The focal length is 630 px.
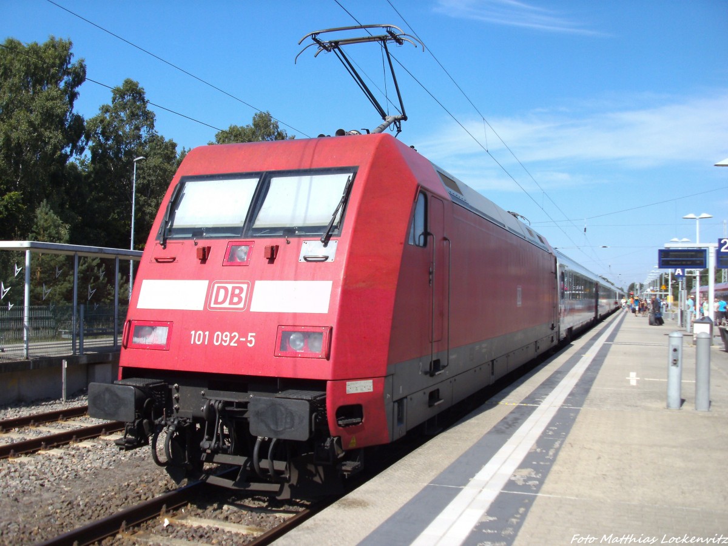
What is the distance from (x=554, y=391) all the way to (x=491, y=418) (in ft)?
9.14

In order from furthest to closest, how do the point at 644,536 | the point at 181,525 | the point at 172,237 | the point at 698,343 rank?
1. the point at 698,343
2. the point at 172,237
3. the point at 181,525
4. the point at 644,536

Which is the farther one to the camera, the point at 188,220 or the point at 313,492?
the point at 188,220

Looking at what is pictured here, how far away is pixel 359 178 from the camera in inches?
221

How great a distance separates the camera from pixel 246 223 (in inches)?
231

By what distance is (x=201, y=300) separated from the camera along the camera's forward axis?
5.57 m

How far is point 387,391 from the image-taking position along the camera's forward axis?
17.7 ft

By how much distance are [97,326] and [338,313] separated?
10.0m

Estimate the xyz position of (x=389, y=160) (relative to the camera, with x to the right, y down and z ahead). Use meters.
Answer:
(0.23, -1.04, 5.84)

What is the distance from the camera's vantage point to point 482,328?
879cm

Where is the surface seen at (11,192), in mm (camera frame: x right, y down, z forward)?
(-16937, -3895, 30469)

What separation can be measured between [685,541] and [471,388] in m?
4.31

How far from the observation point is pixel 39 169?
33312mm

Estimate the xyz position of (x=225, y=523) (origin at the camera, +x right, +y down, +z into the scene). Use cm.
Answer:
(-110, 200, 506)

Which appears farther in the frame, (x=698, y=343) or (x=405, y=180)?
(x=698, y=343)

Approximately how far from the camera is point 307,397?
187 inches

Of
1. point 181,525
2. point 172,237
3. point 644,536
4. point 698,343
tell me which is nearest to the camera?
point 644,536

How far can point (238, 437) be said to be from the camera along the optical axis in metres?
5.44

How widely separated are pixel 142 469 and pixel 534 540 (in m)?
4.40

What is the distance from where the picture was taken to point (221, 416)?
16.9 feet

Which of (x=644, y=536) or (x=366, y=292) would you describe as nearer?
(x=644, y=536)

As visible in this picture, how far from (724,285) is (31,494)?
4816 cm

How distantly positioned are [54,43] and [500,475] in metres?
38.6
